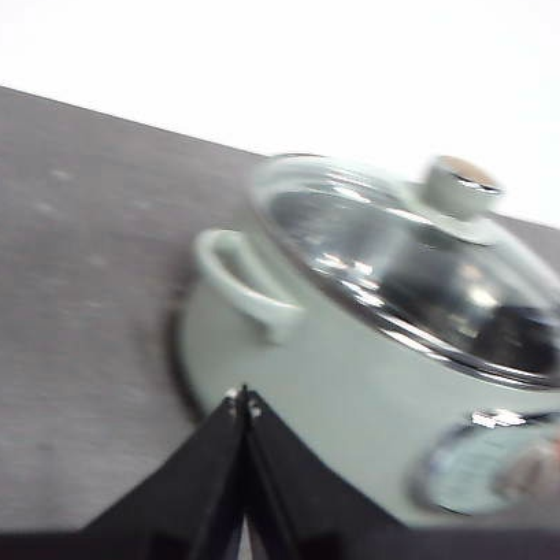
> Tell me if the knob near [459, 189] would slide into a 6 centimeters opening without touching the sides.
yes
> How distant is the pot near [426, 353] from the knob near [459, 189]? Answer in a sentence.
The straight-line distance between the knob near [459, 189] and the pot near [426, 353] is 4.4 inches.
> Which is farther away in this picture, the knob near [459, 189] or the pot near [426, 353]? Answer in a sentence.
Of the two, the knob near [459, 189] and the pot near [426, 353], the farther is the knob.
